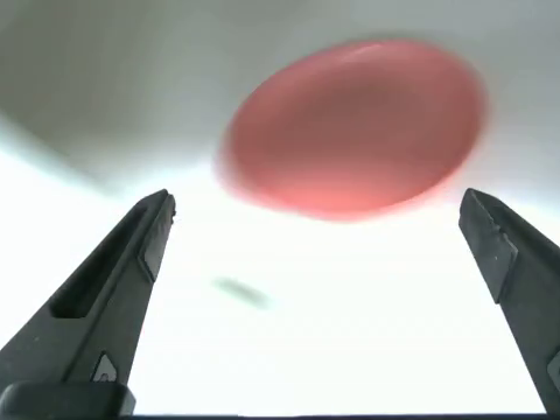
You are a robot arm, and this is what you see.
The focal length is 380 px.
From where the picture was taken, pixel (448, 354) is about 20.5 cm away.
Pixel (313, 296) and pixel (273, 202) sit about 7.2 cm from each other.
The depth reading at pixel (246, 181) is 28.4 cm.
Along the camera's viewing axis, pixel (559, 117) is 22.9 cm out.
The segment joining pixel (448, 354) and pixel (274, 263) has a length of 11.6 cm.
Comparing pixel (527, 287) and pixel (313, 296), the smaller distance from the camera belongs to pixel (527, 287).
